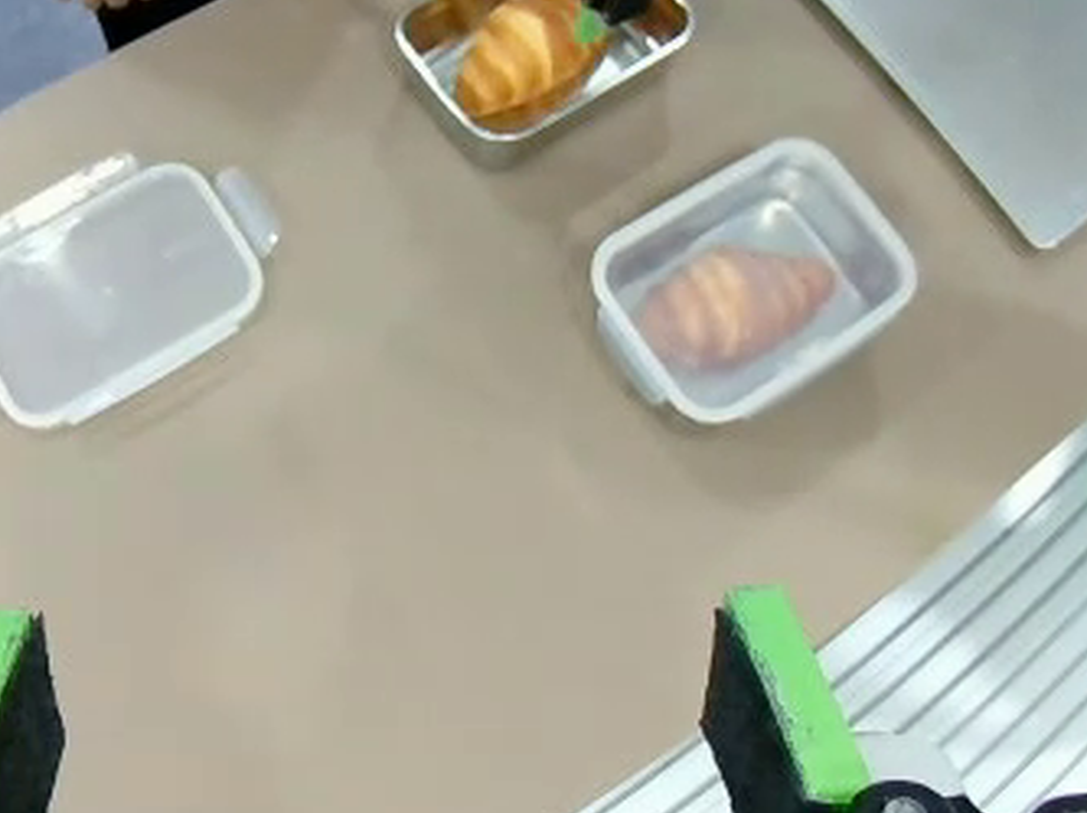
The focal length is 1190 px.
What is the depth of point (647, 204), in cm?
77.7
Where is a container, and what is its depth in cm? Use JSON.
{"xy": [788, 200], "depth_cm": 75.9}
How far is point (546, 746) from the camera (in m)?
0.643
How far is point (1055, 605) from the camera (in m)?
0.795
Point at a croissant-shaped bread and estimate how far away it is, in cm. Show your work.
Position in the image: (736, 302)
Edge pixels: (711, 250), (763, 352)
Size in the image = √((763 − 711)² + (352 − 250)²) = 114 px
Real size ≈ 7.4 cm
Depth = focal length × real size ÷ size in the image = 1190 × 7.4 ÷ 114 = 77.2 cm
